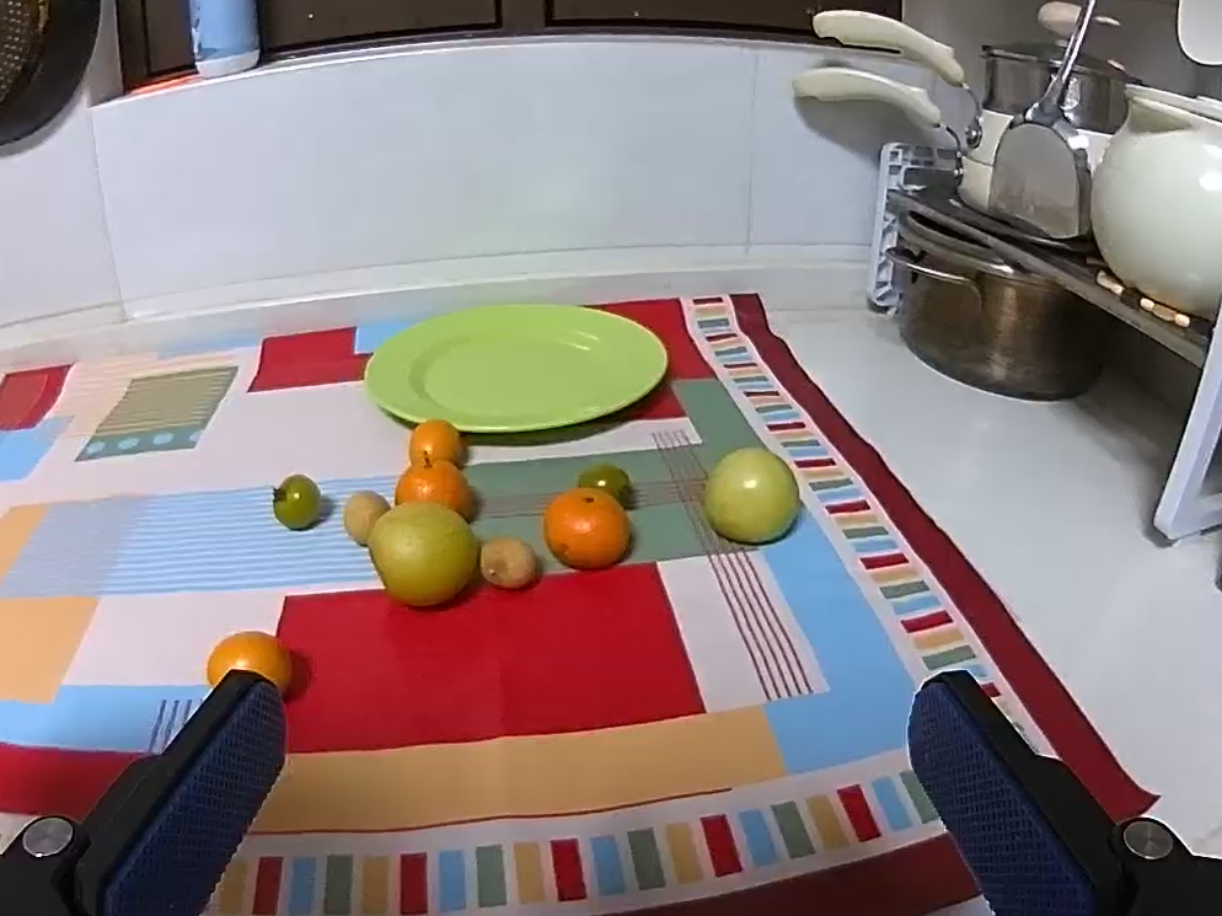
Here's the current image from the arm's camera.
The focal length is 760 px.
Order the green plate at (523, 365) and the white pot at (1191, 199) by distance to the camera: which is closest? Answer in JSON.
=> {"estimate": "white pot"}
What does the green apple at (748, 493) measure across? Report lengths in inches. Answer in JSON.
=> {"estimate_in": 2}
